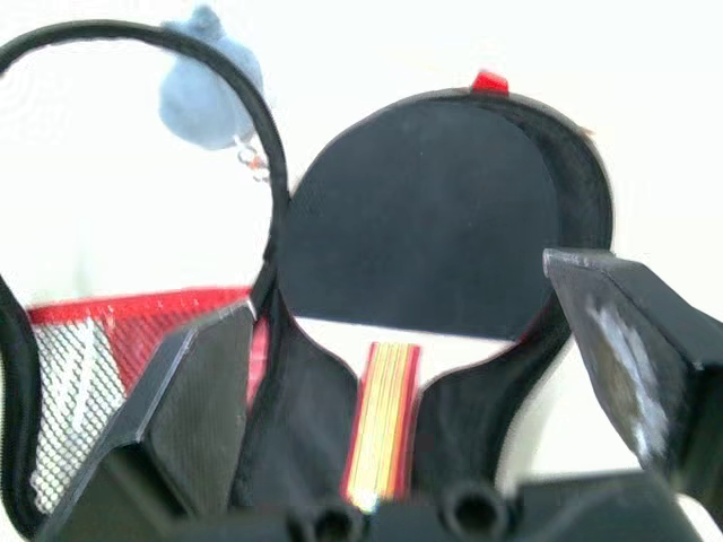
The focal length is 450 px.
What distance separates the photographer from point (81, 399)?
0.781 feet

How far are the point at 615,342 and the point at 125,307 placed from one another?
245 millimetres

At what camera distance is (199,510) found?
67 mm

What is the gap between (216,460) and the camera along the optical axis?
74 millimetres

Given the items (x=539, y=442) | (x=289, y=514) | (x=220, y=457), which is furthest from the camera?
(x=539, y=442)

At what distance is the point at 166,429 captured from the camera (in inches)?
2.49

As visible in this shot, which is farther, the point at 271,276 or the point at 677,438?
the point at 271,276

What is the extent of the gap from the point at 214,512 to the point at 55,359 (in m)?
0.232

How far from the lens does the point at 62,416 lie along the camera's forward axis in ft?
0.774

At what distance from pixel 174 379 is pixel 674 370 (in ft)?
0.237

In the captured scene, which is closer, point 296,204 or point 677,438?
point 677,438

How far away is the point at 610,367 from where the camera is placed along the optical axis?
0.254 ft

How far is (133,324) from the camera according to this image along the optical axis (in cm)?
24.7

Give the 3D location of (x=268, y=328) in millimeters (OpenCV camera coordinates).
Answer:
(-45, 30, 231)

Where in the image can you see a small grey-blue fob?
(202, 96)

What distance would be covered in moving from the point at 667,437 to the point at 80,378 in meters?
0.268

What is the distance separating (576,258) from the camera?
0.088 meters

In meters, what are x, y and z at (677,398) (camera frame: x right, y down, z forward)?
(0.045, 0.018, 0.061)
